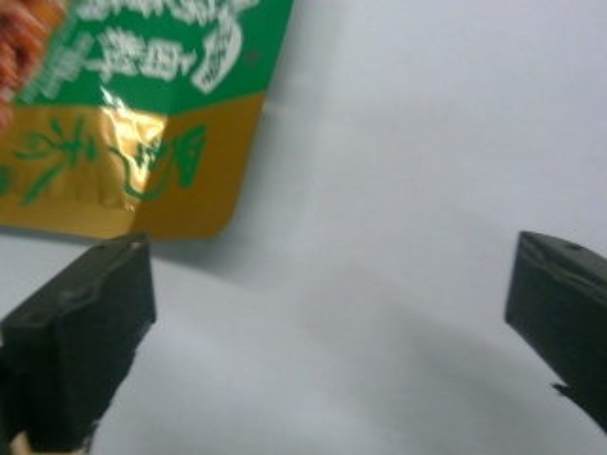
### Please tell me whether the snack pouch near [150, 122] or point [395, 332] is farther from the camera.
snack pouch near [150, 122]

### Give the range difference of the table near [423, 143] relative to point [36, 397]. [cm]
10.3

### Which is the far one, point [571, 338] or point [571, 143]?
point [571, 143]

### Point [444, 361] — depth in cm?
12.9

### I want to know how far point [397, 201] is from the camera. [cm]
15.4

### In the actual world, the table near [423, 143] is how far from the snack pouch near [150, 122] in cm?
11.5

